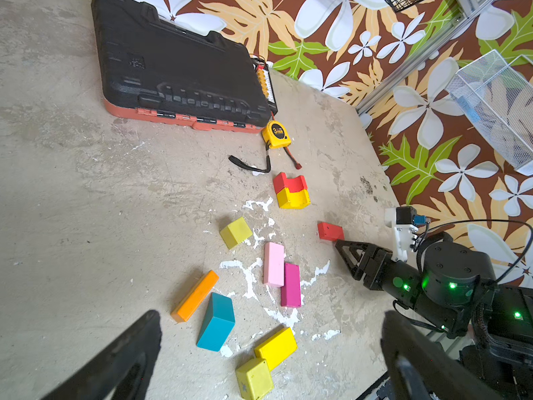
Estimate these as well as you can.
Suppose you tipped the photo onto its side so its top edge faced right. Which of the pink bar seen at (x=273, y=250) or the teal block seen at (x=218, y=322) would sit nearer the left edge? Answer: the teal block
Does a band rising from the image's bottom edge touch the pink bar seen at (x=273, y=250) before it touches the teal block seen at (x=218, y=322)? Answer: no
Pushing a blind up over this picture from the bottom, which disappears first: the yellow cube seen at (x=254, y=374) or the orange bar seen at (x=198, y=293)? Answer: the yellow cube
